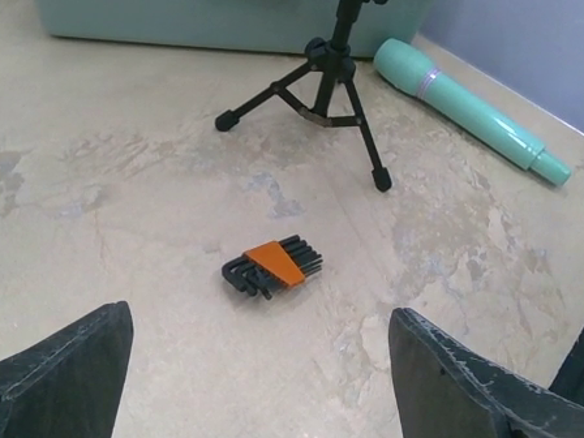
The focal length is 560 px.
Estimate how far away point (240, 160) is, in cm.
51.2
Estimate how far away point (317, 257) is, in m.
0.442
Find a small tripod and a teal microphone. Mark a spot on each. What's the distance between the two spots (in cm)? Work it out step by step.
Small tripod: pixel (327, 52), depth ≈ 48.3 cm
Teal microphone: pixel (408, 71), depth ≈ 59.7 cm
Offset across the image ≈ 9.5 cm
Depth offset = 59.7 - 48.3 = 11.4 cm
Distance = sqrt(offset across the image^2 + depth offset^2) = sqrt(9.5^2 + 11.4^2) = 14.8 cm
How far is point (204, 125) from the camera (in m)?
0.532
